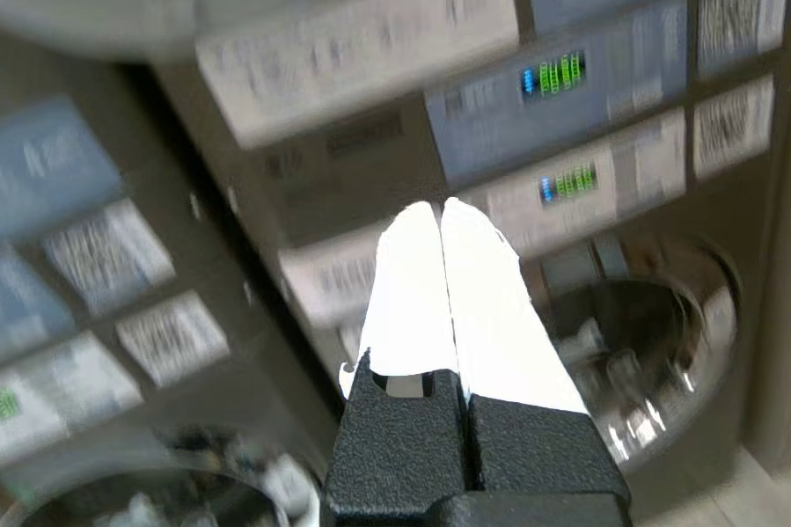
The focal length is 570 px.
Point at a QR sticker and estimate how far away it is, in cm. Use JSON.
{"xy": [172, 337], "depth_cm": 67.4}
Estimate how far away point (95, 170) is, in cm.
54.5
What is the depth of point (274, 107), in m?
0.533
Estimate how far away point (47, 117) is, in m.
0.508
